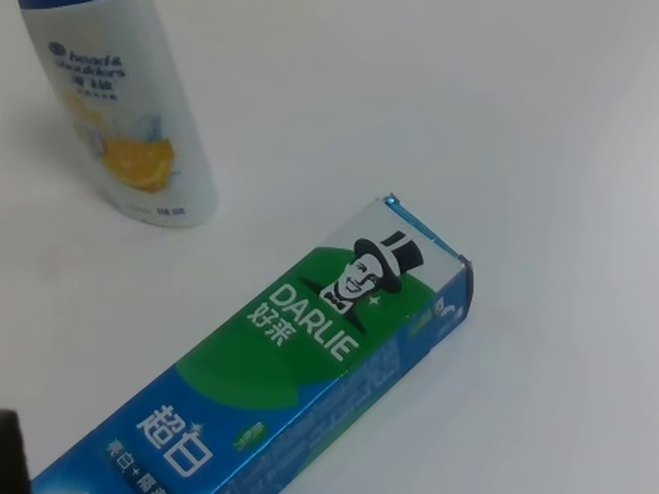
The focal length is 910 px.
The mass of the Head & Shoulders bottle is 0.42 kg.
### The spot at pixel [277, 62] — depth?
That's 55.1 cm.

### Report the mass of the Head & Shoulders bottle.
The Head & Shoulders bottle has a mass of 0.42 kg.

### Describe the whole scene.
A blue and green Darlie box lies diagonally on a plain white surface. A white Head & Shoulders bottle with an orange fruit picture is at the upper left, with its top out of view. A small dark shape shows at the left edge.

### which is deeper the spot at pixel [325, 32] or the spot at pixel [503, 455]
The spot at pixel [325, 32] is more distant.

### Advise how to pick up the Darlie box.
Grip it across its narrow width near the middle, gently enough not to crush the cardboard.

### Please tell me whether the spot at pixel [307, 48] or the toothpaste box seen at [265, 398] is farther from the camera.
That's the spot at pixel [307, 48].

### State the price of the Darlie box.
Can't tell from the photo.

